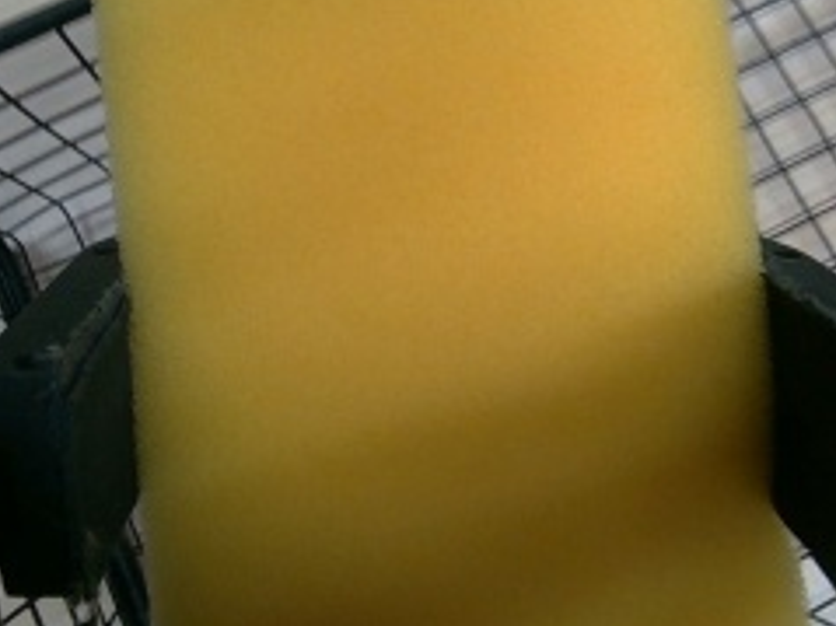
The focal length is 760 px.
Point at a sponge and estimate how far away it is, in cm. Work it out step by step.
Position in the image: (431, 278)
Opposite edges: (131, 316), (758, 256)
Apparent size = sqrt((758 - 131)^2 + (316 - 256)^2) = 630 px
Real size: about 6.7 cm
Depth = focal length * real size / apparent size = 760 * 6.7 / 630 = 8.1 cm
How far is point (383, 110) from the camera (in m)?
0.077
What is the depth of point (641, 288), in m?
0.079
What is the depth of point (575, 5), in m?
0.078
